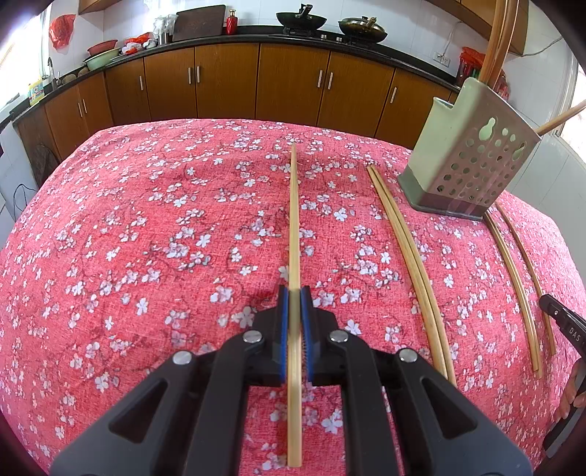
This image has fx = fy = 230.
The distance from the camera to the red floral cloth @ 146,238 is 14.0 centimeters.
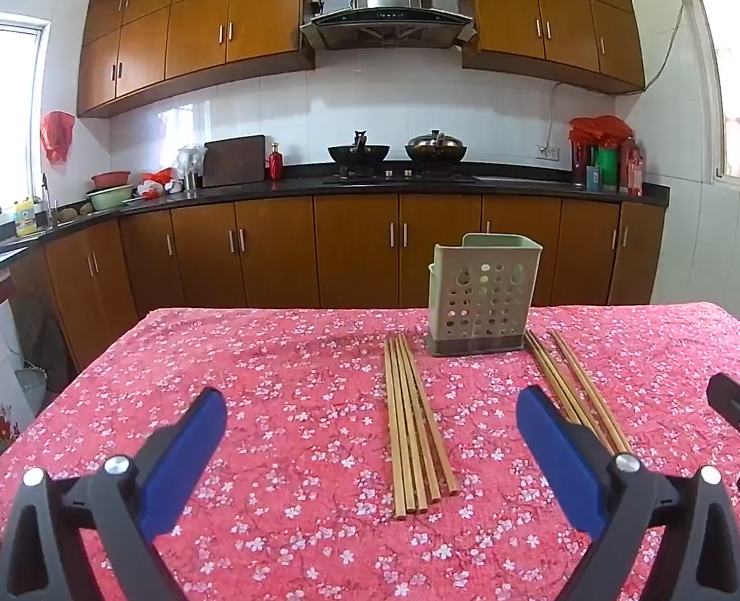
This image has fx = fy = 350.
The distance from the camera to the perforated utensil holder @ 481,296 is 40.5 centimeters.
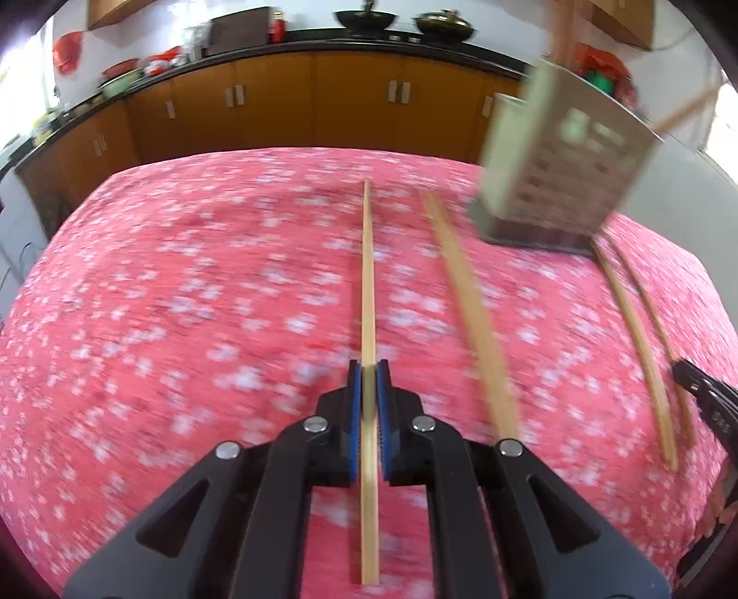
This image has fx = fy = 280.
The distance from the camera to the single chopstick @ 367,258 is 16.8 centimeters.
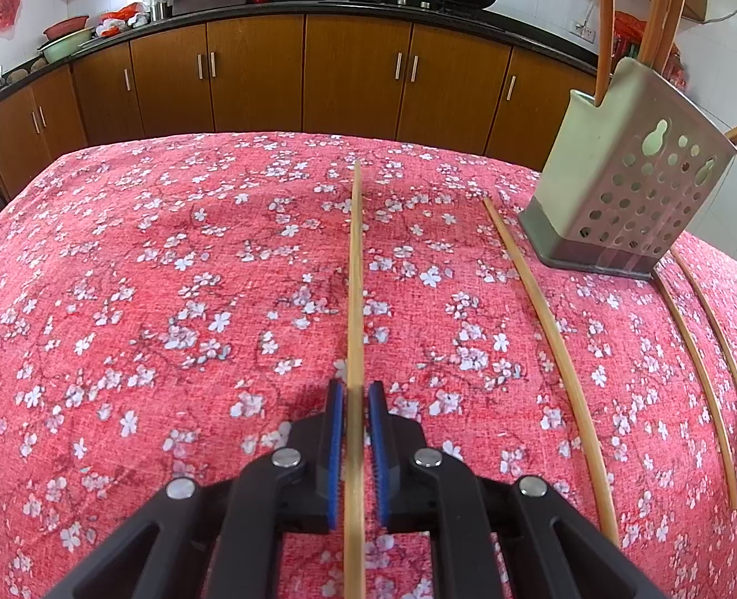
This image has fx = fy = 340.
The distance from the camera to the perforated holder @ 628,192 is 15.4 centimeters.
